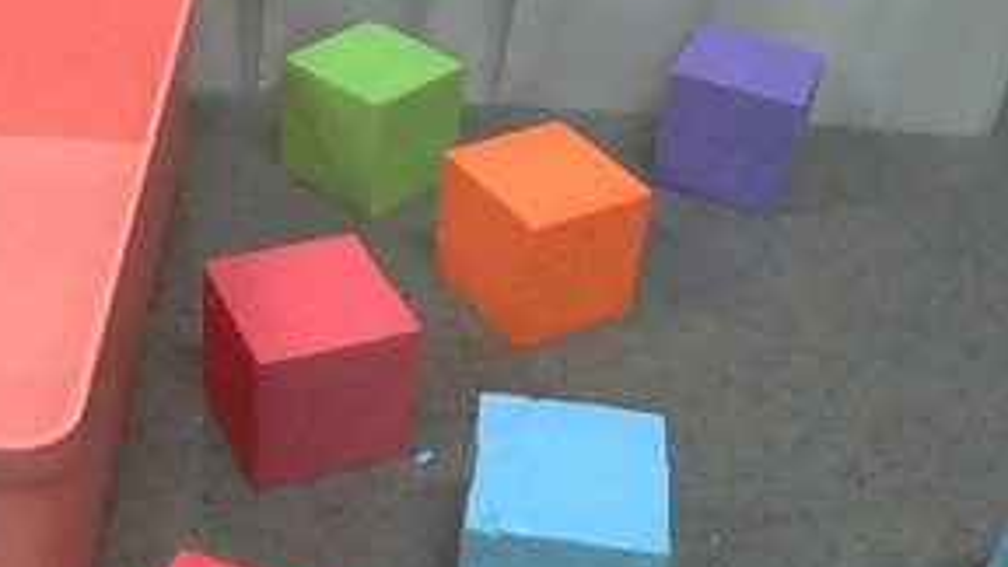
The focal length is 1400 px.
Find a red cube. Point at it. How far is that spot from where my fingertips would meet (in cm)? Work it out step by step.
Where the fingertips would meet: at (463, 535), depth ≈ 10.2 cm
Red cube: at (309, 327), depth ≈ 47.5 cm
Ahead = object depth - fingertip depth = 47.5 - 10.2 = 37.3 cm
Right of the fingertips ≈ -1.9 cm
Down from the fingertips ≈ 0.8 cm
Total distance = √(ahead² + right² + down²) = √(37.3² + (-1.9)² + 0.8²) = 37.4 cm
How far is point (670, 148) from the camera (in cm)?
67.6
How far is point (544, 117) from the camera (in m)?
0.744
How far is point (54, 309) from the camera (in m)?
0.579
